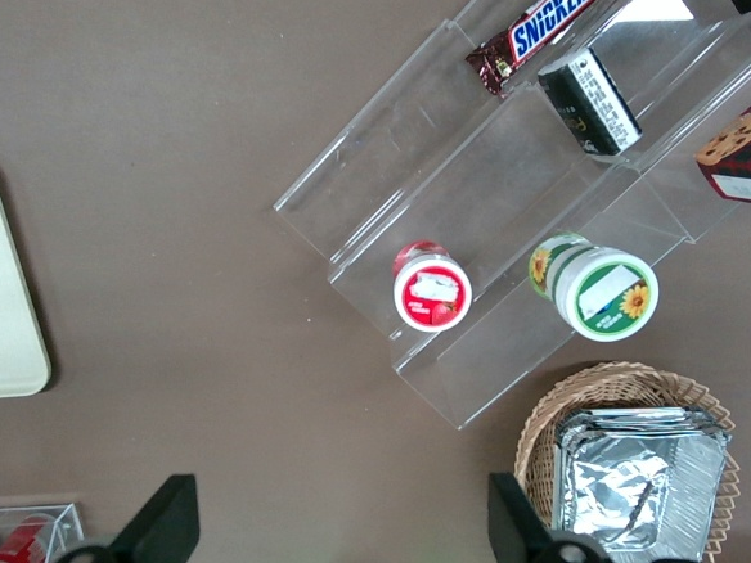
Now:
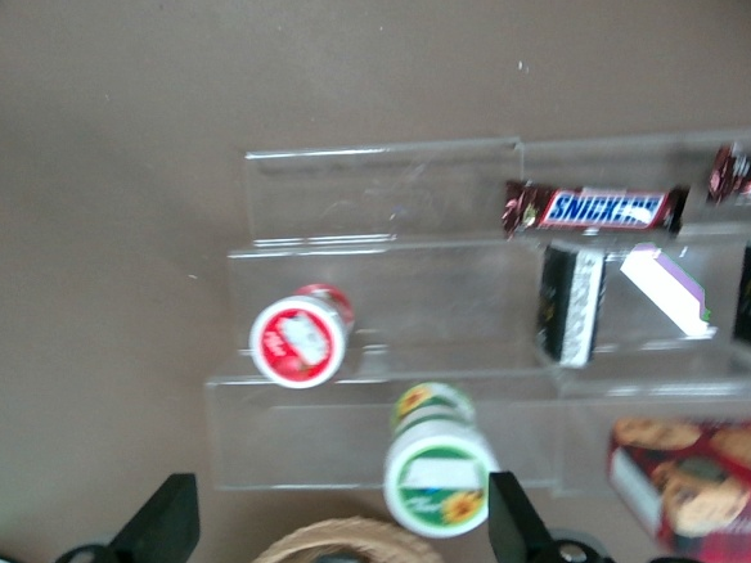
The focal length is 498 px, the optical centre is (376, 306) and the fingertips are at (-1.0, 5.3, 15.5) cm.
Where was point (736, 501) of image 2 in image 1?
out of view
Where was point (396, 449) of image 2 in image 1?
[561, 302]
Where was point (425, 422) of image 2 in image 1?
[564, 269]
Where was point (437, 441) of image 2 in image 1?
[584, 273]
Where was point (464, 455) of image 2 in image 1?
[610, 266]
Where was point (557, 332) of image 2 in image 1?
[599, 132]
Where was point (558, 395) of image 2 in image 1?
[638, 173]
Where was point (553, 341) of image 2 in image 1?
[601, 141]
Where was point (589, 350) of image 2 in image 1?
[633, 124]
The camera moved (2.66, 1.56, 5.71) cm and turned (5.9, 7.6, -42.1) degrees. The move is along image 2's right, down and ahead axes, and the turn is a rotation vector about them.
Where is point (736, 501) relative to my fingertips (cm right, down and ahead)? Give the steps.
Same point in image 1: out of view, so can't triangulate
Depth by eye: about 23.2 cm
Right of the camera: about 17.0 cm
Down from the camera: about 9.3 cm
From the fingertips = (right, down, depth) - fingertips = (17.0, 9.3, 23.2) - (-1.0, 5.3, 15.5) = (18.0, 4.0, 7.7) cm
Is that point where the fingertips would close? no
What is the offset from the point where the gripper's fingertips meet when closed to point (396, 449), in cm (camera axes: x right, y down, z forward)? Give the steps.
Same point in image 1: (561, 302)
Lens distortion: small
Without the rotation = (561, 302) rotated by (-5.9, -7.6, 42.1) degrees = (435, 448)
Shift in x = 435 - 396 = 39 px
Pixels from centre = 435 - 376 = 59 px
Depth = (focal length * move right - pixels from centre * move ahead) / shift = (498 * 2.66 - 59 * 5.71) / 39 = (1324.68 - 336.89) / 39 = 987.79 / 39 = 25.3 cm
Right of the camera = (x - centre x) * depth / focal length = (396 - 376) * 25.3 / 498 = 1.0 cm
Down from the camera = (y - centre y) * depth / focal length = (449 - 306) * 25.3 / 498 = 7.3 cm
From the fingertips = (right, down, depth) - fingertips = (1.0, 7.3, 25.3) - (-1.0, 5.3, 15.5) = (2.0, 2.0, 9.8) cm
Is that point where the fingertips would close? no
